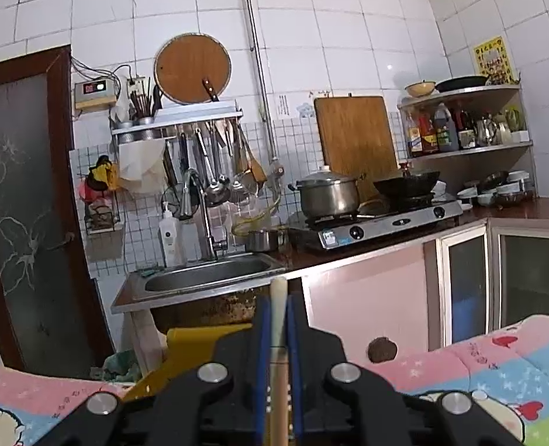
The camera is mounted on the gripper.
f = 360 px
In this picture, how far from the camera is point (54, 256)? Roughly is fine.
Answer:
5 ft
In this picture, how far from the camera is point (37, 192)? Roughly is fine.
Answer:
5 ft
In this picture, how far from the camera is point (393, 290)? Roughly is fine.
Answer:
4 ft
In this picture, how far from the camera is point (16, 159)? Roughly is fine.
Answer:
5 ft
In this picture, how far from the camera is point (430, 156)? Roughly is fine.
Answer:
6 ft
